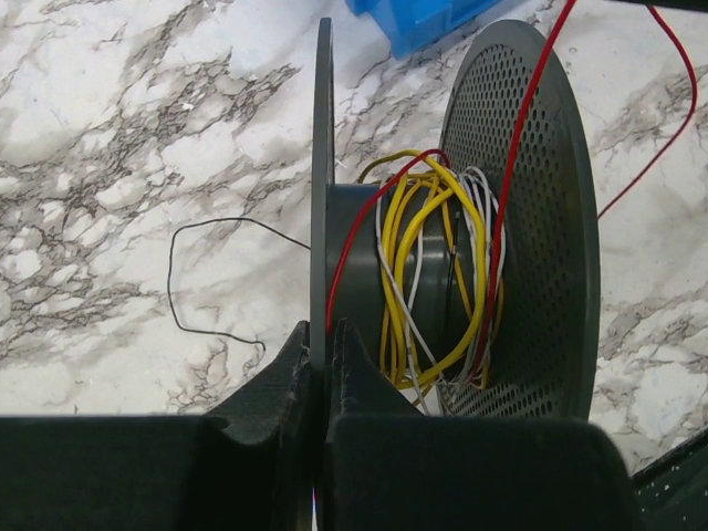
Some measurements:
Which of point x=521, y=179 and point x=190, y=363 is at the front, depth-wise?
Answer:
Point x=521, y=179
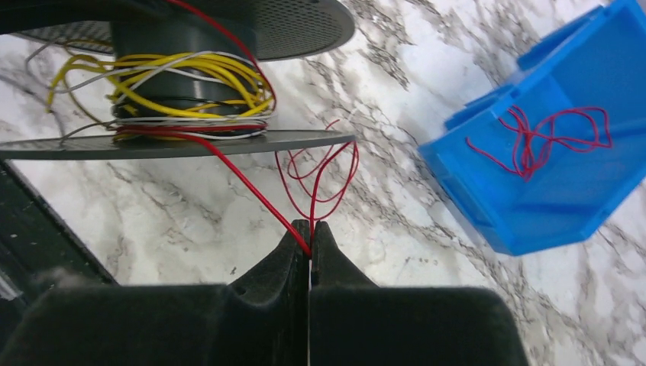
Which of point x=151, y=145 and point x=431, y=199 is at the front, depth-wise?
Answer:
Point x=151, y=145
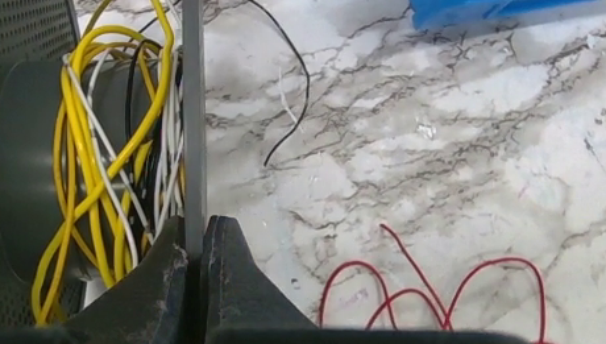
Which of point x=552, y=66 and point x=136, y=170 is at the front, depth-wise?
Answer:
Point x=136, y=170
